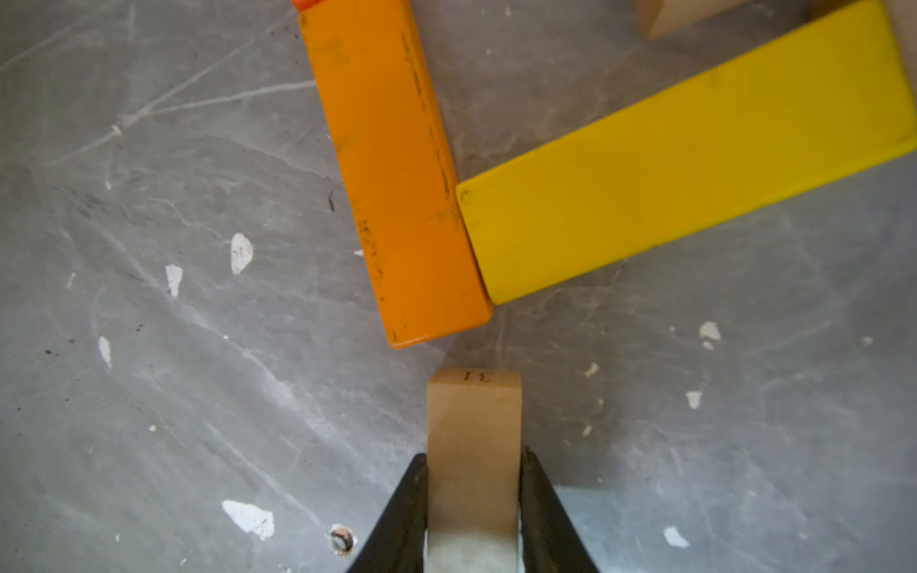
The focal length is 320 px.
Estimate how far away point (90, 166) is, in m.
0.118
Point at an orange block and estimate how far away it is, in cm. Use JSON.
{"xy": [361, 38], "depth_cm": 8.2}
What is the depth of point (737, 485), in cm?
8.7
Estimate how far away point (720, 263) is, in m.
0.084
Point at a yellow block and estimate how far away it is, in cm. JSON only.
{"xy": [804, 112], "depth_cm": 6.6}
